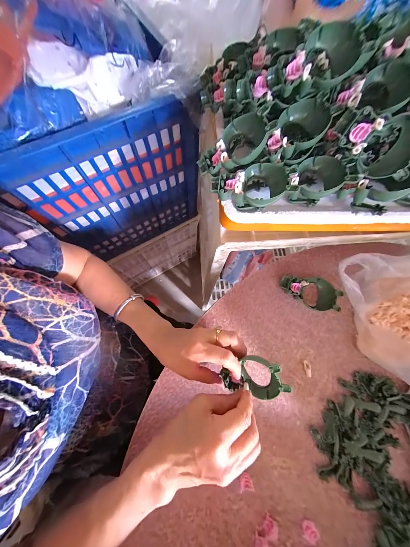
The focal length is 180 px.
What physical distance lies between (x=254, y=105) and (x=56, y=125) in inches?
12.80

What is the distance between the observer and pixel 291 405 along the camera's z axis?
29.1 centimetres

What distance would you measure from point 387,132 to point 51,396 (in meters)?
0.502

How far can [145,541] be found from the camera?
243mm

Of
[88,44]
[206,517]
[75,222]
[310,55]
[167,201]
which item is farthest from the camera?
[167,201]

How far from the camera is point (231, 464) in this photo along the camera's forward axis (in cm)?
17.0

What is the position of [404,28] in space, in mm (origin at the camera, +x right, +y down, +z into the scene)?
(262, -322, 236)

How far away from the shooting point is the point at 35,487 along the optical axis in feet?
0.645

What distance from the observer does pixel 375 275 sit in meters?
0.301

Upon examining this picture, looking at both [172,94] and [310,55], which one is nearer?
[310,55]

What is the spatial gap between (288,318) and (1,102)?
1.832 ft

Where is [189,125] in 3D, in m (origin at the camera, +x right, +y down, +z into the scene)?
(-0.034, -0.321, 0.389)

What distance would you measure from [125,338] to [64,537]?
9.31 inches

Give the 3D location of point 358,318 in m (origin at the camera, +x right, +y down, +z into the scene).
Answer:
(0.261, 0.077, 0.306)

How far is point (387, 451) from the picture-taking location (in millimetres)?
268

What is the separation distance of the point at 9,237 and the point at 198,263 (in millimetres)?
962

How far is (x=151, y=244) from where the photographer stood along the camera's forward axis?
2.393ft

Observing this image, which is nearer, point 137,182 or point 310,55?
point 310,55

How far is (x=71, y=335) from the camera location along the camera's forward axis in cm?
22.8

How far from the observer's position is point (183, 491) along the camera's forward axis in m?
0.259

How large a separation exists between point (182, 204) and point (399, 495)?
31.03 inches

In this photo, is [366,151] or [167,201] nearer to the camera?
[366,151]

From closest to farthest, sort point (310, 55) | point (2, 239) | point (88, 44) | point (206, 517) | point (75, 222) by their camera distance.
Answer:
point (2, 239)
point (310, 55)
point (206, 517)
point (88, 44)
point (75, 222)
